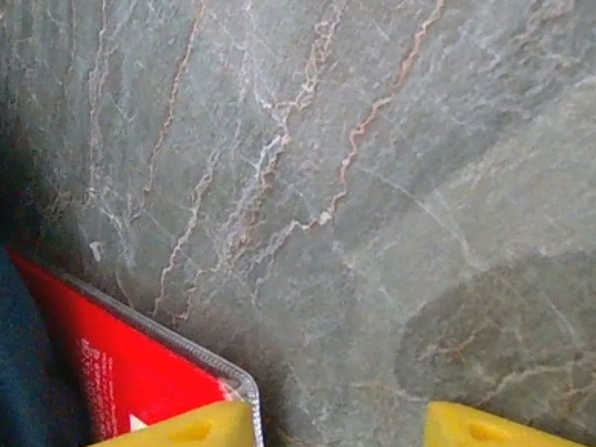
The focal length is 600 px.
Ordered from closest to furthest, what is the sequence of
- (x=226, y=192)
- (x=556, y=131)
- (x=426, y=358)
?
1. (x=556, y=131)
2. (x=426, y=358)
3. (x=226, y=192)

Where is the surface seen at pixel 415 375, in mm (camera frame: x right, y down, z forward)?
(19, 24, 95)

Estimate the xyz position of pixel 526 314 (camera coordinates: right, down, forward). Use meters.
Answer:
(0.031, 0.012, 0.079)

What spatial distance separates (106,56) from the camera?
14.9 cm

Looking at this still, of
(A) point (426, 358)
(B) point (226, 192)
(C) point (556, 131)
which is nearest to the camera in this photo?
(C) point (556, 131)

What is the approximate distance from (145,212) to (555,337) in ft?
0.331

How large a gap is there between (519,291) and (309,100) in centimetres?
4.7

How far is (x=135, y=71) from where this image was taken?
140 mm

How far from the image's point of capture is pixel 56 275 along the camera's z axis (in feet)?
0.585

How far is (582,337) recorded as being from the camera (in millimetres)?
74

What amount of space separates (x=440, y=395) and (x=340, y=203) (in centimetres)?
3.4

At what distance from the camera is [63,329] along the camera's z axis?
0.173 meters

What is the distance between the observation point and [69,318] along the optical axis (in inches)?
6.67

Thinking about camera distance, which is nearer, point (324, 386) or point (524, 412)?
point (524, 412)

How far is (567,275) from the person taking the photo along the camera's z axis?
0.243ft

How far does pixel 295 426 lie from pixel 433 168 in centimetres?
6.1

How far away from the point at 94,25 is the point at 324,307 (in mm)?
96

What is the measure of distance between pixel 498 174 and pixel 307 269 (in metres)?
0.042

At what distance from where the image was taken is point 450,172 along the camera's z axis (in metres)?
0.084

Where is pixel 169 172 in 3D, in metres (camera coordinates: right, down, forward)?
(-0.029, -0.011, 0.137)

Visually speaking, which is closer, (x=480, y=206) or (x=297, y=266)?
(x=480, y=206)

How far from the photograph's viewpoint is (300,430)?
0.387 feet

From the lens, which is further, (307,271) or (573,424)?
(307,271)
